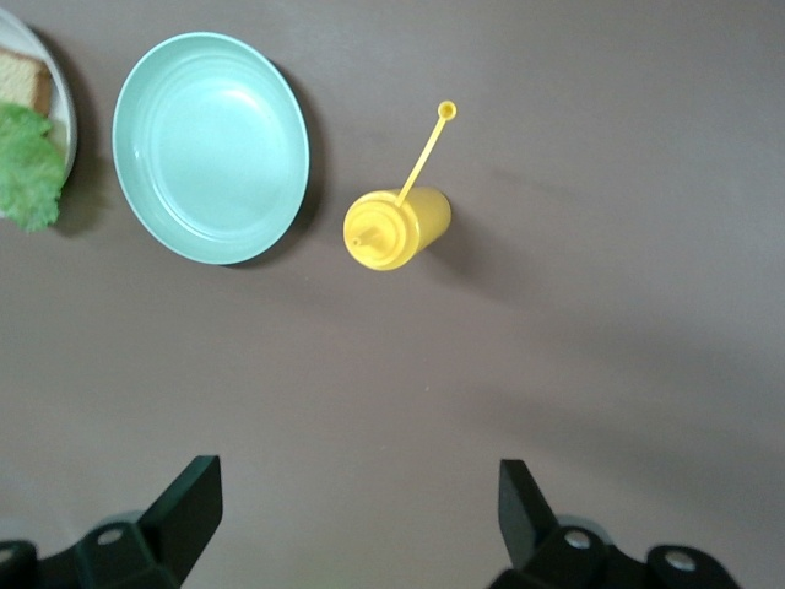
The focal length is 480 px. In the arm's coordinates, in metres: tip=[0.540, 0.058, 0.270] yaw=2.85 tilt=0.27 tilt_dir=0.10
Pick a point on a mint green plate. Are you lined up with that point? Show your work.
Mint green plate: pixel (211, 138)
Where the gripper would land: (457, 298)
Error right in the image ≈ -0.231 m
Error up in the image ≈ 0.144 m
Image right, in the arm's axes = (cos(yaw), sin(yaw)) = (cos(2.85), sin(2.85)) = (-0.958, 0.287)
Image up, in the arm's axes = (-sin(yaw), cos(yaw)) = (-0.287, -0.958)
Move = error right × image right + error up × image up = -0.231 × (-0.958, 0.287) + 0.144 × (-0.287, -0.958) = (0.180, -0.204) m
Goal = tip + move = (0.540, 0.058) + (0.180, -0.204) = (0.720, -0.146) m
Distance to move = √(0.180² + (-0.204)²) = 0.272 m
Lined up (within 0.02 m)? 0.272 ≥ 0.02, so no
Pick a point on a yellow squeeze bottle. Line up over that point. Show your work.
Yellow squeeze bottle: pixel (390, 226)
Where the gripper would land: (457, 298)
Error right in the image ≈ -0.023 m
Error up in the image ≈ 0.073 m
Image right, in the arm's axes = (cos(yaw), sin(yaw)) = (cos(2.85), sin(2.85)) = (-0.958, 0.287)
Image up, in the arm's axes = (-sin(yaw), cos(yaw)) = (-0.287, -0.958)
Move = error right × image right + error up × image up = -0.023 × (-0.958, 0.287) + 0.073 × (-0.287, -0.958) = (0.001, -0.077) m
Goal = tip + move = (0.540, 0.058) + (0.001, -0.077) = (0.541, -0.019) m
Distance to move = √(0.001² + (-0.077)²) = 0.077 m
Lined up already (within 0.02 m)? 0.077 ≥ 0.02, so no
